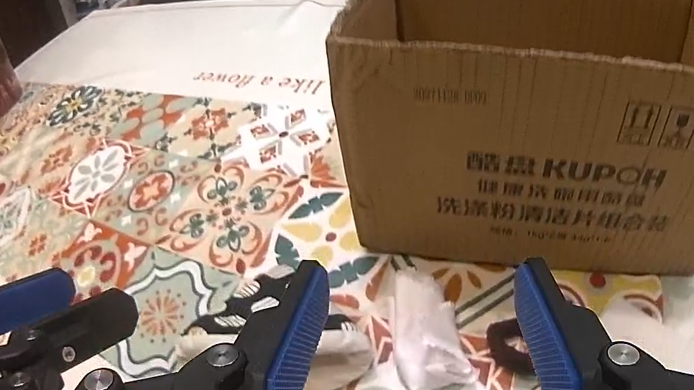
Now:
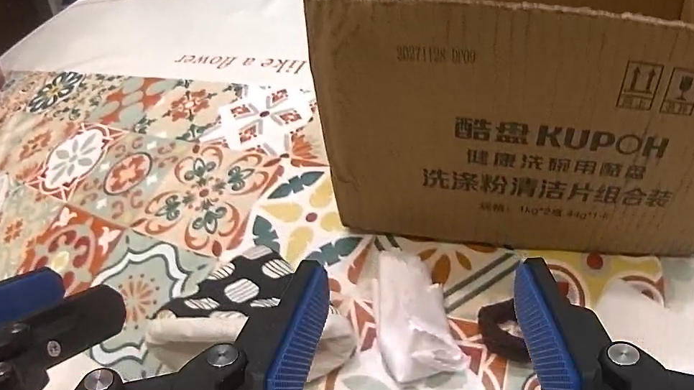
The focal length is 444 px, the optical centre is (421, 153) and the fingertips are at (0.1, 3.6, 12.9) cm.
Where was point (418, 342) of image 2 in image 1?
[431, 356]
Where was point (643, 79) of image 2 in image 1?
[642, 117]
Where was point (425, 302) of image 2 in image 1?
[438, 319]
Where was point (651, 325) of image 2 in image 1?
[650, 339]
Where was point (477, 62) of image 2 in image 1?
[487, 103]
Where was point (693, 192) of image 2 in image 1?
[690, 217]
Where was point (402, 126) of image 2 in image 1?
[418, 158]
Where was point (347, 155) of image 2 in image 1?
[366, 183]
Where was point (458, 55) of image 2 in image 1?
[470, 96]
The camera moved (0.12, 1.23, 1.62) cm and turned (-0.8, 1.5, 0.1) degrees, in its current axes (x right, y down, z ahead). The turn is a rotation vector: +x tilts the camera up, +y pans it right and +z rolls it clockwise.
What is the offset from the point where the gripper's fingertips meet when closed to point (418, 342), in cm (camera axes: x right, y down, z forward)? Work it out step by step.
In image 1: (431, 356)
Lens distortion: too large to triangulate
Estimated depth ~ 19.6 cm
Right of the camera ~ -0.1 cm
Down from the camera ~ 8.9 cm
Offset = (right, down, depth) - fingertips = (-0.1, 8.9, 19.6) - (0.1, 3.6, 12.9) = (-0.2, 5.3, 6.7) cm
Between the fingers? no
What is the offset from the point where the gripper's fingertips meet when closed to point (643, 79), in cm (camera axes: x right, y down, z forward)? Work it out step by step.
In image 1: (642, 117)
Lens distortion: too large to triangulate
Estimated depth ~ 16.7 cm
Right of the camera ~ 9.3 cm
Down from the camera ~ -3.1 cm
Offset = (right, down, depth) - fingertips = (9.3, -3.1, 16.7) - (0.1, 3.6, 12.9) = (9.2, -6.7, 3.8) cm
Between the fingers? no
